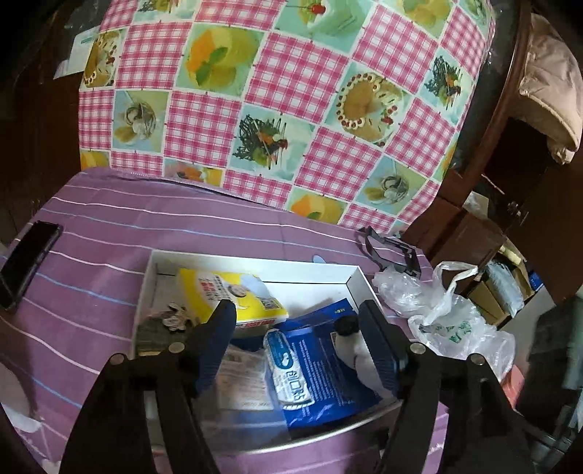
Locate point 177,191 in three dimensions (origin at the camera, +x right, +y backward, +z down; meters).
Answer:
(-0.209, -0.346, -0.093)

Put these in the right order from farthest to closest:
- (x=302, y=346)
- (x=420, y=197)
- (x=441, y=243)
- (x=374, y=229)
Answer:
1. (x=441, y=243)
2. (x=374, y=229)
3. (x=420, y=197)
4. (x=302, y=346)

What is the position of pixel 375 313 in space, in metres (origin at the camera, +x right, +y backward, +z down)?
(0.039, -0.101, 0.033)

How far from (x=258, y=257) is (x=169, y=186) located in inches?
8.60

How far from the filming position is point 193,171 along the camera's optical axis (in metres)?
0.35

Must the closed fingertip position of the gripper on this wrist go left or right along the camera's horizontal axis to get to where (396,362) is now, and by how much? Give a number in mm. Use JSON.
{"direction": "right", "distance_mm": 37}

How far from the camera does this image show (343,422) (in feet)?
0.48

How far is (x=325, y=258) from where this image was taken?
359mm

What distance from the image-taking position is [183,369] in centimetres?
6.6

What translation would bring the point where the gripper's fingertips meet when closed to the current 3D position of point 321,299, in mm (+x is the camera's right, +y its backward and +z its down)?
(33, -155, 37)

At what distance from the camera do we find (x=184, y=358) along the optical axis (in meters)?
0.07

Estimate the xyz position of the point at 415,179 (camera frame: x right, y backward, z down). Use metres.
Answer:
(0.236, -0.384, -0.129)

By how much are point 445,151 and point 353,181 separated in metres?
0.20

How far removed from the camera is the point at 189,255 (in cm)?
21.7

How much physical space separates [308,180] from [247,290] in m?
0.25

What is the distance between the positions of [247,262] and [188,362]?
0.589ft

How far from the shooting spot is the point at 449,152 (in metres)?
0.34

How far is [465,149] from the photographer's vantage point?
1.223 feet

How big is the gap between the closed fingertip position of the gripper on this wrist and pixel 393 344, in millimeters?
66

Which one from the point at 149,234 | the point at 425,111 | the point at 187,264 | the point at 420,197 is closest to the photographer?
the point at 187,264

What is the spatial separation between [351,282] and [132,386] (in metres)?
0.29

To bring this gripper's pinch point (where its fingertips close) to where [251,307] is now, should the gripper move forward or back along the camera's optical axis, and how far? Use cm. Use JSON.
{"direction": "forward", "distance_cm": 6.2}

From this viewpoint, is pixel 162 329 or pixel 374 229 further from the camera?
pixel 374 229

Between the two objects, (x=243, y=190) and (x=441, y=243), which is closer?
(x=243, y=190)

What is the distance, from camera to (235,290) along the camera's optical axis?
0.20 m

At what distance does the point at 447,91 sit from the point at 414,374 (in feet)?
1.41

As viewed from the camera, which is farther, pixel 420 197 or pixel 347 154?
pixel 420 197
